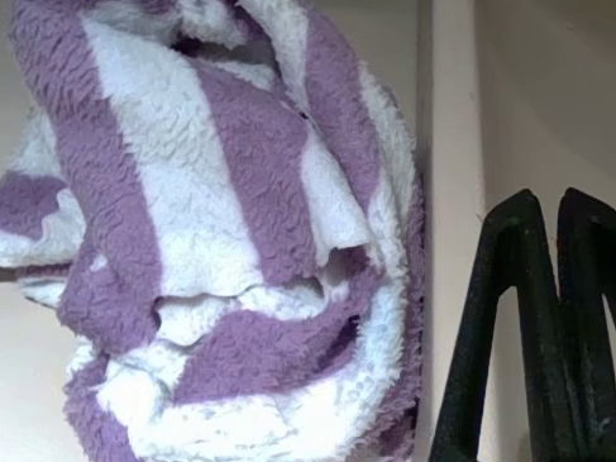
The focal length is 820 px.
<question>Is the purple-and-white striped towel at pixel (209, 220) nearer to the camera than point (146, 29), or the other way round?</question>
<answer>purple-and-white striped towel at pixel (209, 220)</answer>
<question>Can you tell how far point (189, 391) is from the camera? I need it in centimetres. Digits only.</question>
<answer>21.0</answer>
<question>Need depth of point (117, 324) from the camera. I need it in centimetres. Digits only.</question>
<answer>23.2</answer>
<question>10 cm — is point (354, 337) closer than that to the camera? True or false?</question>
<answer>false</answer>
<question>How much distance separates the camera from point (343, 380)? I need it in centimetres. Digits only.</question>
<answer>20.8</answer>
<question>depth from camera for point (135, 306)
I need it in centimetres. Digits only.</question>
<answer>23.1</answer>
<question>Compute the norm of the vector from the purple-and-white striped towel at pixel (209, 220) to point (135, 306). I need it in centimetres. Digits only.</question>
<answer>3.0</answer>
